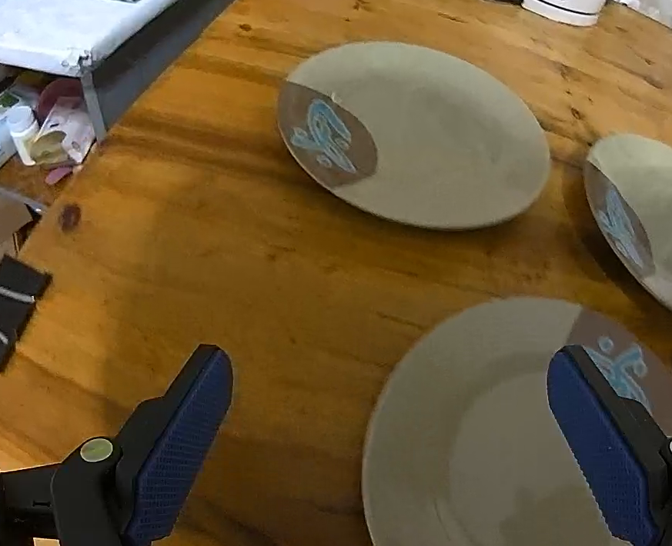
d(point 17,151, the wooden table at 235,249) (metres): 0.566
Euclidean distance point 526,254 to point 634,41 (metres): 0.392
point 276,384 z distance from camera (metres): 0.175
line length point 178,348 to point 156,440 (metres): 0.102
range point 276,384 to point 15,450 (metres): 0.112
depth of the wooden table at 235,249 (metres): 0.205
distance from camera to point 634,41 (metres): 0.406
